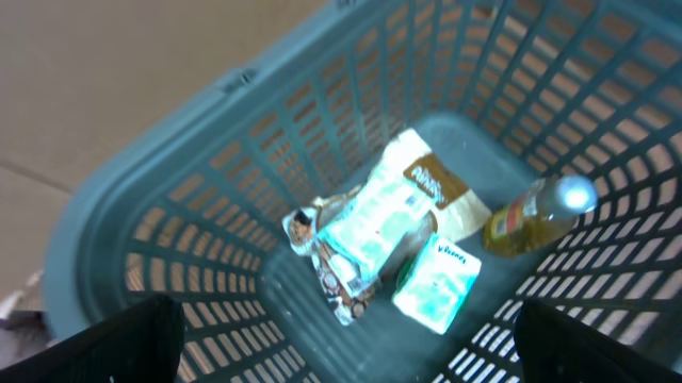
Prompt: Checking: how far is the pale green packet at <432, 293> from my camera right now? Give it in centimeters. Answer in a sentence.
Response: Looking through the camera, the pale green packet at <432, 293> is about 30.1 centimeters away.

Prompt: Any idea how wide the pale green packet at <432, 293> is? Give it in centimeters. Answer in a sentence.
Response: In reality, the pale green packet at <432, 293> is 5.1 centimeters wide.

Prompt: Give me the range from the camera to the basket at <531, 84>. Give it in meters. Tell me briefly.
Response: The depth of the basket at <531, 84> is 0.356 meters.

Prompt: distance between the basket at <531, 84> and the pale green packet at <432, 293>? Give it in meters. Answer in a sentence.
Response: Taking depth into account, the basket at <531, 84> and the pale green packet at <432, 293> are 0.238 meters apart.

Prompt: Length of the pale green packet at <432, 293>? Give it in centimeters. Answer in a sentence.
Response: Along its longest axis, the pale green packet at <432, 293> measures 7.4 centimeters.

